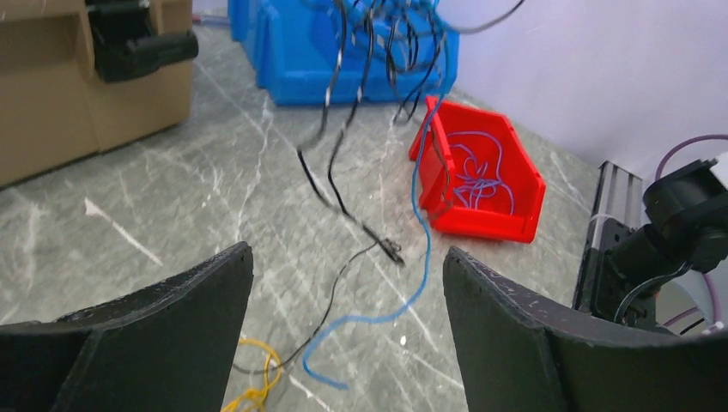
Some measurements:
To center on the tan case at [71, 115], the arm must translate left.
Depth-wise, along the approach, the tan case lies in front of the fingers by 0.17 meters.
